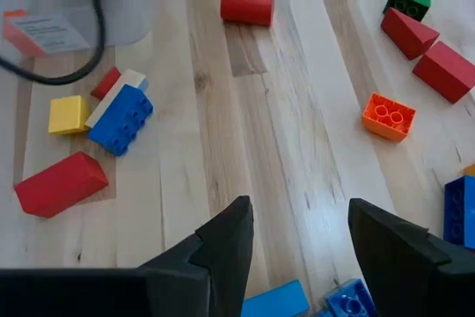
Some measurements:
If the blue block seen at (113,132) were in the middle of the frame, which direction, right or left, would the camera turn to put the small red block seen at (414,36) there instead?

right

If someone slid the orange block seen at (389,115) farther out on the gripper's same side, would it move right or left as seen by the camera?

right

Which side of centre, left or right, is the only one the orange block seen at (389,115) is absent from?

left

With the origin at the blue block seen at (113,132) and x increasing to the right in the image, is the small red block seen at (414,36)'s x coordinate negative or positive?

positive

